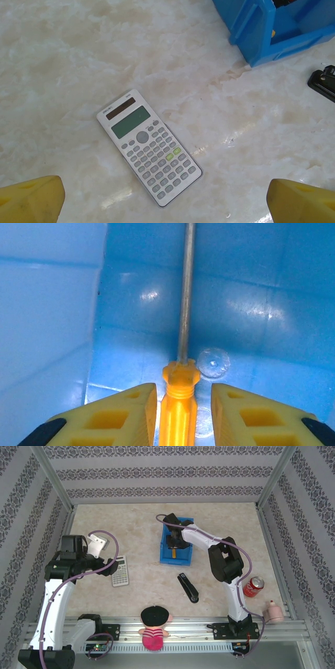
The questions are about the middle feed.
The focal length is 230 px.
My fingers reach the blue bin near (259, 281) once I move 3.5 centimeters right, 3.6 centimeters up and 3.3 centimeters forward.
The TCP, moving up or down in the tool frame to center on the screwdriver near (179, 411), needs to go 1.3 centimeters down.
